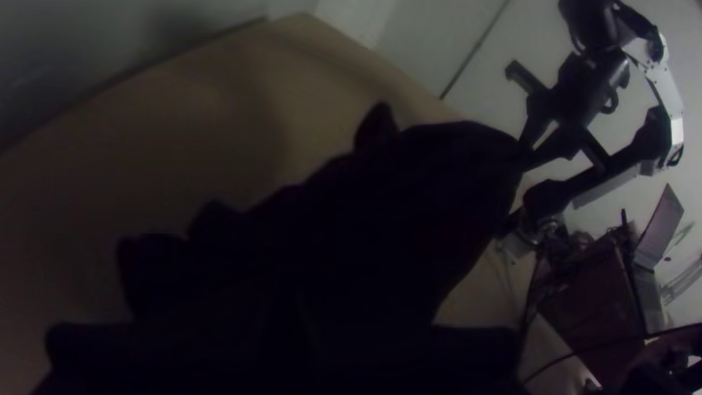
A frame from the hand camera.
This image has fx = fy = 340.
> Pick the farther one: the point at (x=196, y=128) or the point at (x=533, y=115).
The point at (x=196, y=128)
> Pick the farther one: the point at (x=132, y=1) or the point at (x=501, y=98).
The point at (x=501, y=98)
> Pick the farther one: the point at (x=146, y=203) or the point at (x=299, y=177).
The point at (x=299, y=177)
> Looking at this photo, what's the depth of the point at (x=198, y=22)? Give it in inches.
Roughly 24.2 inches
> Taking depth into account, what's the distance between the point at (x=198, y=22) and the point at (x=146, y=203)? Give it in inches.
Roughly 19.1 inches
